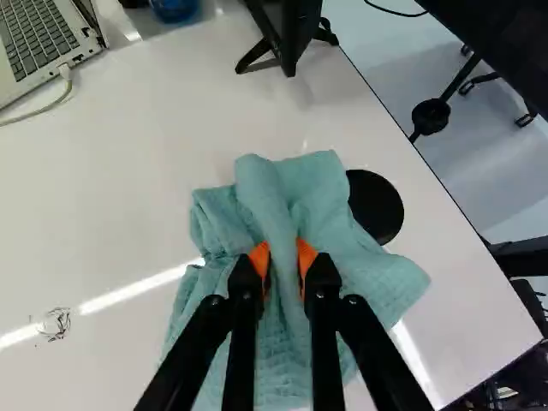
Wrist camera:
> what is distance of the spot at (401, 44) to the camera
1391 mm
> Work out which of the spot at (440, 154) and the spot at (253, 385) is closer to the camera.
the spot at (253, 385)
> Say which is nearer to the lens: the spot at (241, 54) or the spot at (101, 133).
the spot at (101, 133)
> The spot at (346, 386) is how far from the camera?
170 mm
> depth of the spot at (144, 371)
174 mm
